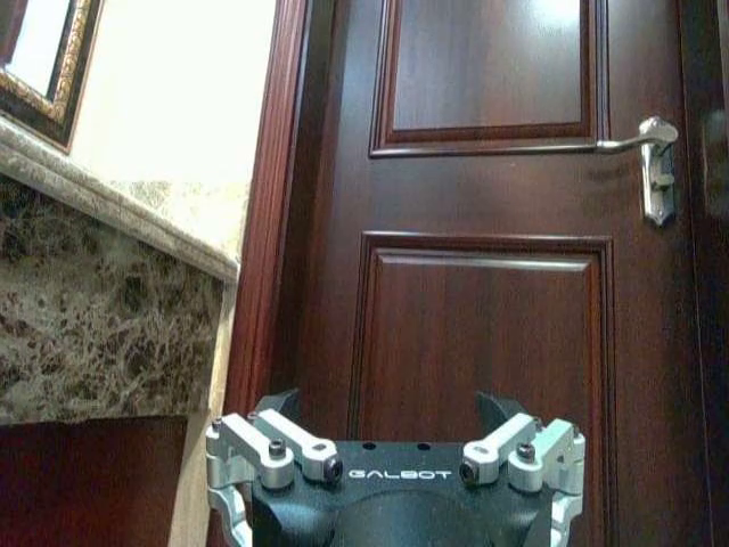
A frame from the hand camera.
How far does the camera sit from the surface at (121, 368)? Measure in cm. 47.6 cm
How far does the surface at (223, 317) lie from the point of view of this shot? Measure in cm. 66.0 cm
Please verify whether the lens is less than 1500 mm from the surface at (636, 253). yes
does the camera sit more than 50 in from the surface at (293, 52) no
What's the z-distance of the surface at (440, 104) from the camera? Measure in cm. 75.0 cm
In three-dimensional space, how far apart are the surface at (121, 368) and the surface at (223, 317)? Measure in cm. 19.7 cm
